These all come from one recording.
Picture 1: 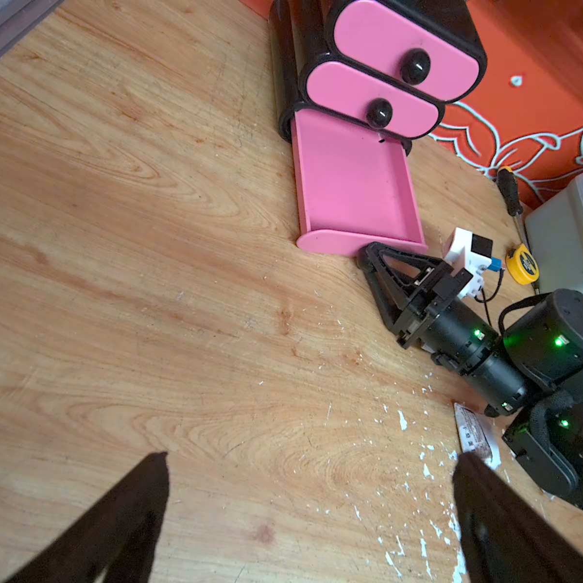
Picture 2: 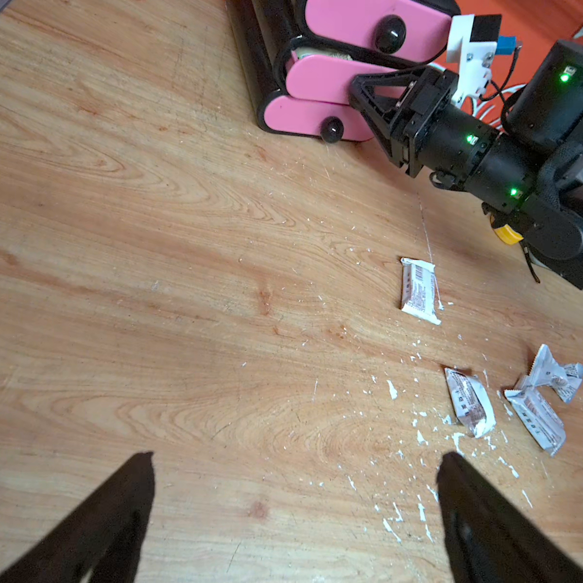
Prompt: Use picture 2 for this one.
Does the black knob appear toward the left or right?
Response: Right

